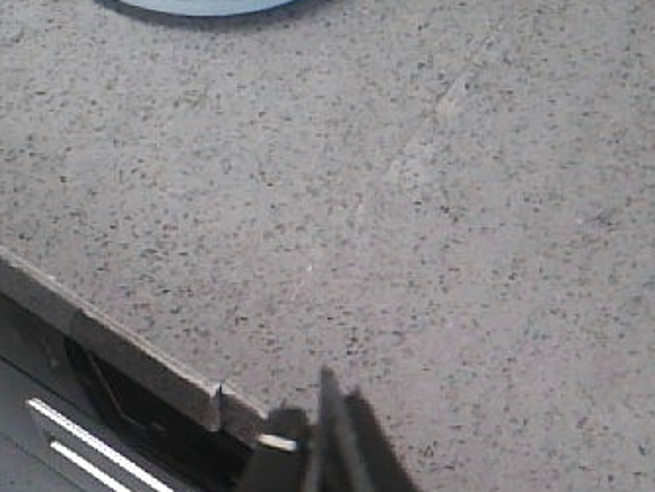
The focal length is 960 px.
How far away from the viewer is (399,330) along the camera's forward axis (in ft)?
1.161

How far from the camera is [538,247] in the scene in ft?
1.241

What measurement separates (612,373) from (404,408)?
0.255 ft

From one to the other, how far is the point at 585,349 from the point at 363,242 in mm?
90

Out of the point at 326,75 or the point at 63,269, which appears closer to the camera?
the point at 63,269

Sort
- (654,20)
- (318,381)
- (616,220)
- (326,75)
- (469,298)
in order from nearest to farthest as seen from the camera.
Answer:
(318,381) < (469,298) < (616,220) < (326,75) < (654,20)

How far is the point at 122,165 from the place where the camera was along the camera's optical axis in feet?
1.246

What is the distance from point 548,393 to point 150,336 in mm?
143

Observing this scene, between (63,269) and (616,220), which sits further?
(616,220)

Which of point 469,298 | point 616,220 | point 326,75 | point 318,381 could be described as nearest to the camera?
point 318,381

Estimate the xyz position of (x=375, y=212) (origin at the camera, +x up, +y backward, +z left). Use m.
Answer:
(0.013, -0.379, -0.019)

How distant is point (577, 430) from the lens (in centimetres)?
34.0

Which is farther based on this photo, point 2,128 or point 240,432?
point 2,128

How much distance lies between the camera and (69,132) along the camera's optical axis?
0.386 m

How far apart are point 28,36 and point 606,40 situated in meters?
0.257

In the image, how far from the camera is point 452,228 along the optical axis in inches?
14.91

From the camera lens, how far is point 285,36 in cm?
42.4

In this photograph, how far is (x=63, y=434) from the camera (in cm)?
59.7

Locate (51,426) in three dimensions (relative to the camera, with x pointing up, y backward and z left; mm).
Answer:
(-112, -602, 171)

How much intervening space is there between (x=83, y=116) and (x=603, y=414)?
9.07 inches

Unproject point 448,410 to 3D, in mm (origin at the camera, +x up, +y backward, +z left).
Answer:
(-57, -339, -42)

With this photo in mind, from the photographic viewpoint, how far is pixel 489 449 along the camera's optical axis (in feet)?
1.094

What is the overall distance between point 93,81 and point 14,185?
0.059m
